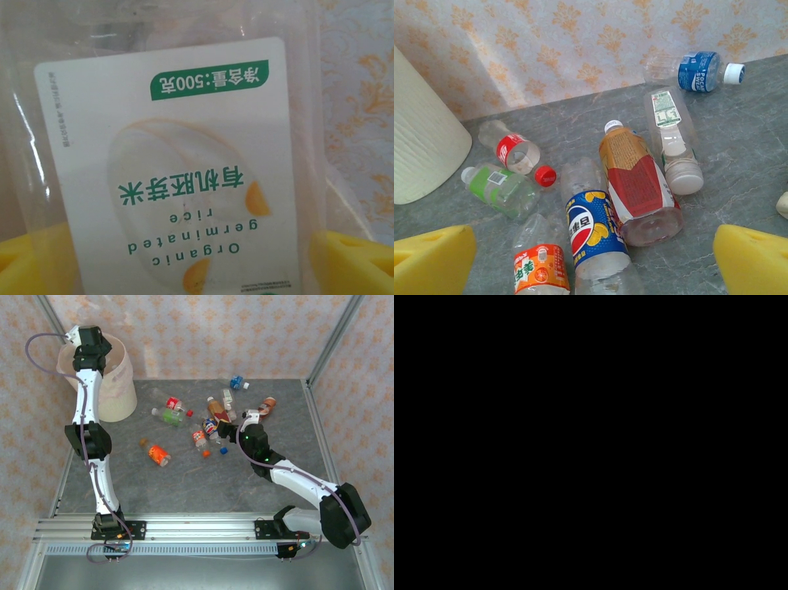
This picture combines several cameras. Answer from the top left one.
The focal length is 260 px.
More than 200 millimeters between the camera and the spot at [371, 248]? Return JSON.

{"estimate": false}

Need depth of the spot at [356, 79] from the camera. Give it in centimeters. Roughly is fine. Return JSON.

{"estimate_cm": 18}

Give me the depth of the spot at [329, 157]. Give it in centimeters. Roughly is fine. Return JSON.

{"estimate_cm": 22}

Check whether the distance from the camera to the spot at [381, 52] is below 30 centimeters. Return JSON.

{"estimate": true}

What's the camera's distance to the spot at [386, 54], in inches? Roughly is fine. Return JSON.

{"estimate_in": 6}

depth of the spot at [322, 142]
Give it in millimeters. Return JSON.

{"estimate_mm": 212}

